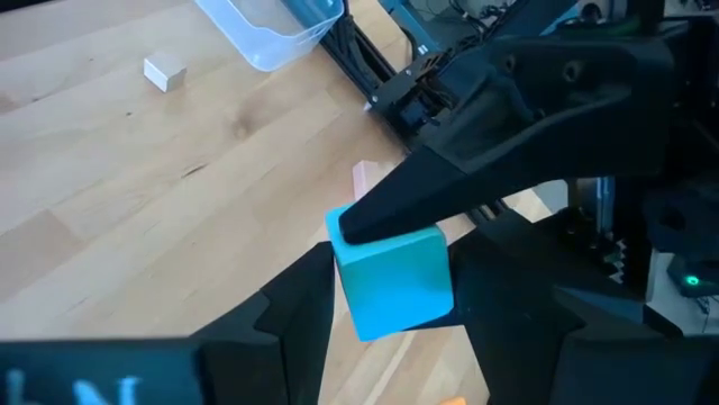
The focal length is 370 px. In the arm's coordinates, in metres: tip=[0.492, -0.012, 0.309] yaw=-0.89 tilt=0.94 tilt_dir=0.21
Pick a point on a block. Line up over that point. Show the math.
Block: pixel (392, 280)
Going straight down, the gripper lands at: (394, 264)
Gap right in the picture ≈ -0.002 m
Gap up in the picture ≈ -0.006 m
Picture right, in the arm's axes = (cos(yaw), sin(yaw)) = (cos(-0.89), sin(-0.89)) = (0.629, -0.777)
Picture up, in the arm's axes = (-sin(yaw), cos(yaw)) = (0.777, 0.629)
Move = gap right × picture right + gap up × picture up = -0.002 × (0.629, -0.777) + (-0.006) × (0.777, 0.629) = (-0.006, -0.002) m
New position = tip + move = (0.492, -0.012) + (-0.006, -0.002) = (0.486, -0.014) m
Distance to move = √((-0.006)² + (-0.002)²) = 0.006 m
Lined up to begin with (within 0.02 m)? 0.006 < 0.02, so yes
